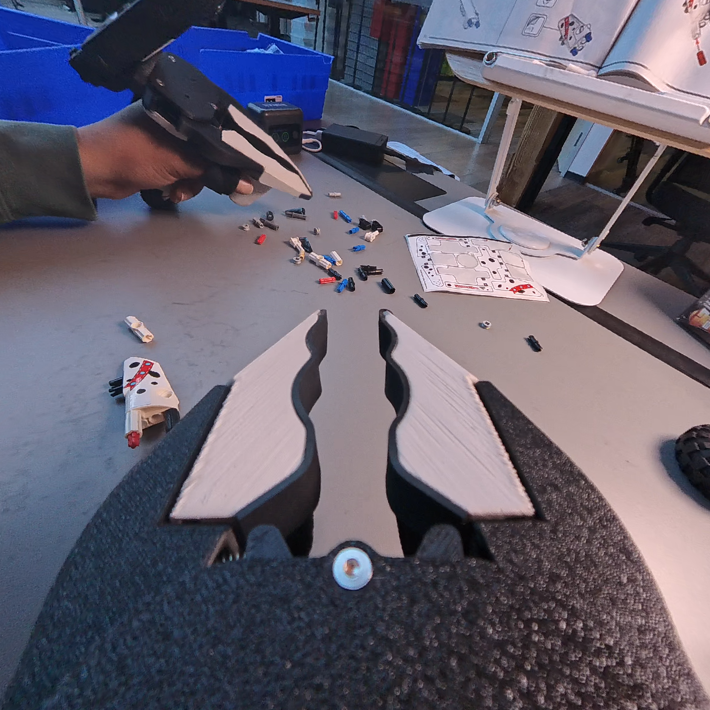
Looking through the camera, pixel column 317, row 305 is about 0.290 m away.
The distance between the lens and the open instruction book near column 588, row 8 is 0.283 m.
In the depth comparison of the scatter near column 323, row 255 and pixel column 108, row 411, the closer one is pixel column 108, row 411.
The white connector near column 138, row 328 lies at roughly 0.231 m from the camera.
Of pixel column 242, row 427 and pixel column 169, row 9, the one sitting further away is pixel column 169, row 9.
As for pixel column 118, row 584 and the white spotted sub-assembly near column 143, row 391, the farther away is the white spotted sub-assembly near column 143, row 391.
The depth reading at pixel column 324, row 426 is 0.210 m.
